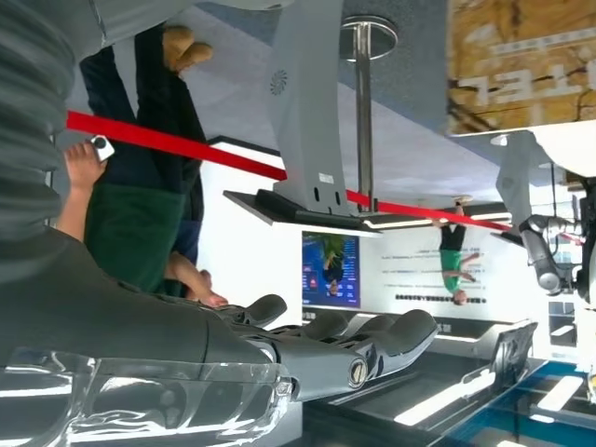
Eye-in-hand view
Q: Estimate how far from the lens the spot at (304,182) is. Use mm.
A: 1263
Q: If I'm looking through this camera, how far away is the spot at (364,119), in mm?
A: 1900
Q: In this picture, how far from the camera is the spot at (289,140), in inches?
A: 52.6
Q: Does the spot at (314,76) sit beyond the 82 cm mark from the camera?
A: yes
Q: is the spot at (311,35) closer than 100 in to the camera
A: yes
